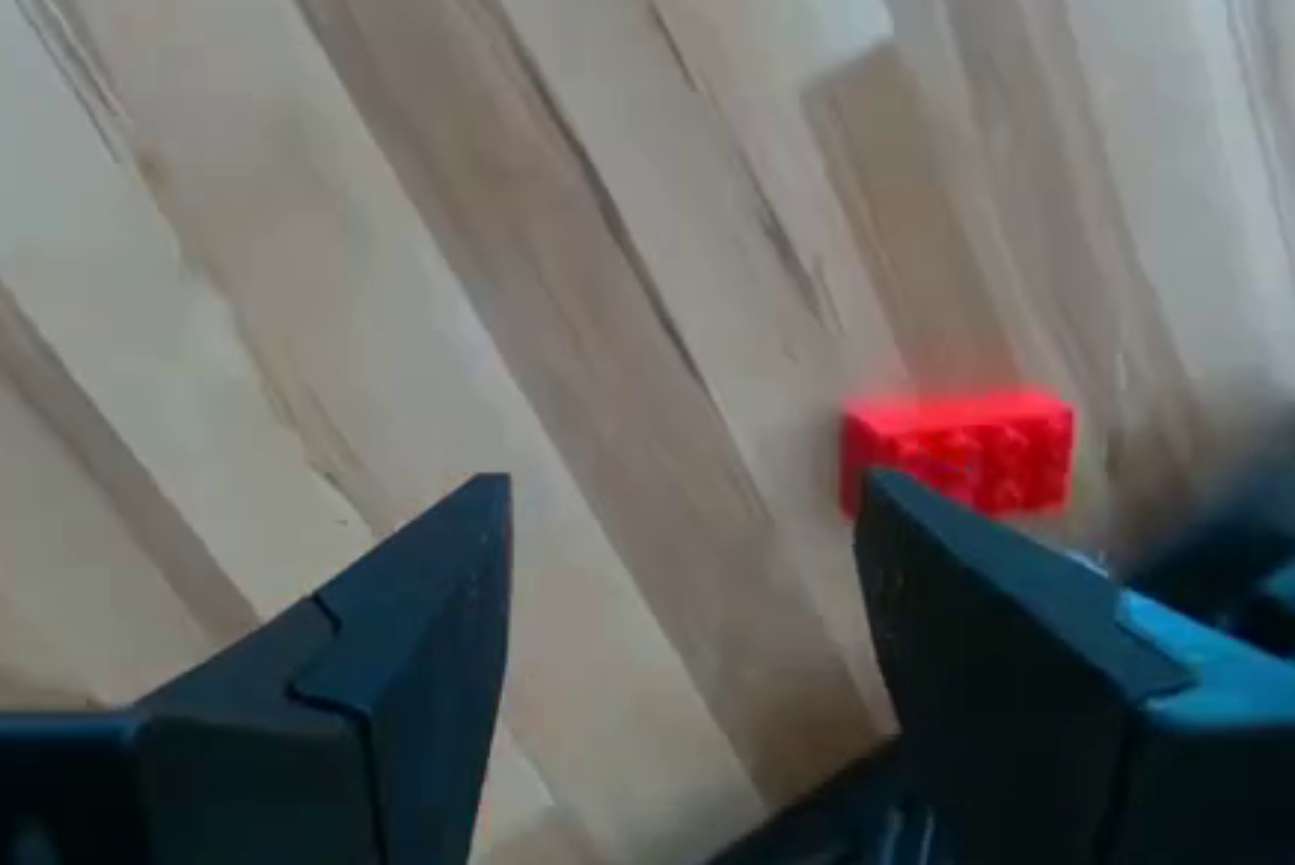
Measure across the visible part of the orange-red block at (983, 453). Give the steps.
Real size ~ 6.9 cm
Endpoints: (842, 453), (1070, 453)
Apparent size = 1070 - 842 = 228 px
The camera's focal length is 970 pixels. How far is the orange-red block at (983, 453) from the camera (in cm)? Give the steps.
Depth = focal length * real size / apparent size = 970 * 6.9 / 228 = 29.4 cm
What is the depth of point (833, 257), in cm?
26.6
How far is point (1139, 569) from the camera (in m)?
0.315
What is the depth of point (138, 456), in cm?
22.8
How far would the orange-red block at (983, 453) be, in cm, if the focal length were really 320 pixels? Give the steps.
Depth = focal length * real size / apparent size = 320 * 6.9 / 228 = 9.7 cm
